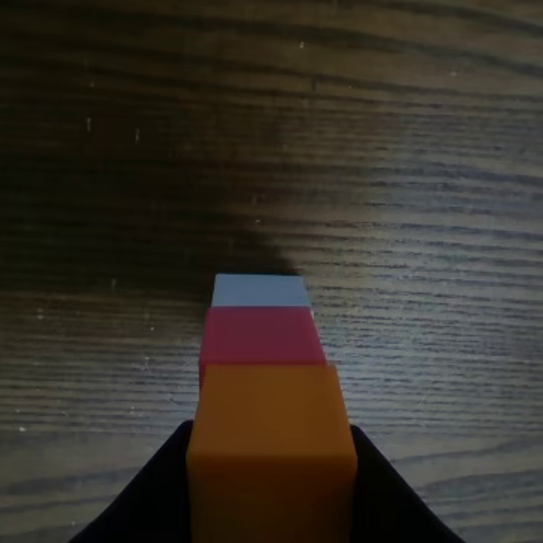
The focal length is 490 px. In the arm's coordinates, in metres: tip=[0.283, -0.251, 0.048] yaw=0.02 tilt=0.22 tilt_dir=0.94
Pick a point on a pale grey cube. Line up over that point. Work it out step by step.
Pale grey cube: at (257, 291)
Going straight down, the gripper lands at: (265, 453)
Error right in the picture ≈ 0.000 m
Error up in the picture ≈ 0.019 m
Picture right, in the arm's axes = (cos(yaw), sin(yaw)) = (cos(0.02), sin(0.02)) = (1.000, 0.020)
Picture up, in the arm's axes = (-sin(yaw), cos(yaw)) = (-0.020, 1.000)
Move = error right × picture right + error up × picture up = 0.000 × (1.000, 0.020) + 0.019 × (-0.020, 1.000) = (0.000, 0.019) m
New position = tip + move = (0.283, -0.251) + (0.000, 0.019) = (0.283, -0.232) m
Distance to move = √(0.000² + 0.019²) = 0.019 m
Lined up before moving (within 0.02 m)? 0.019 < 0.02, so yes
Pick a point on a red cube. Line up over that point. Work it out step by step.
Red cube: at (261, 335)
Going straight down, the gripper lands at: (265, 453)
Error right in the picture ≈ 0.000 m
Error up in the picture ≈ 0.018 m
Picture right, in the arm's axes = (cos(yaw), sin(yaw)) = (cos(0.02), sin(0.02)) = (1.000, 0.020)
Picture up, in the arm's axes = (-sin(yaw), cos(yaw)) = (-0.020, 1.000)
Move = error right × picture right + error up × picture up = 0.000 × (1.000, 0.020) + 0.018 × (-0.020, 1.000) = (0.000, 0.018) m
New position = tip + move = (0.283, -0.251) + (0.000, 0.018) = (0.283, -0.233) m
Distance to move = √(0.000² + 0.018²) = 0.018 m
Lined up before moving (within 0.02 m)? 0.018 < 0.02, so yes
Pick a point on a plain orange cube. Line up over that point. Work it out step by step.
Plain orange cube: at (270, 423)
Going straight down, the gripper lands at: (265, 453)
Error right in the picture ≈ 0.000 m
Error up in the picture ≈ 0.016 m
Picture right, in the arm's axes = (cos(yaw), sin(yaw)) = (cos(0.02), sin(0.02)) = (1.000, 0.020)
Picture up, in the arm's axes = (-sin(yaw), cos(yaw)) = (-0.020, 1.000)
Move = error right × picture right + error up × picture up = 0.000 × (1.000, 0.020) + 0.016 × (-0.020, 1.000) = (0.000, 0.016) m
New position = tip + move = (0.283, -0.251) + (0.000, 0.016) = (0.283, -0.235) m
Distance to move = √(0.000² + 0.016²) = 0.016 m
Lined up before moving (within 0.02 m)? 0.016 < 0.02, so yes
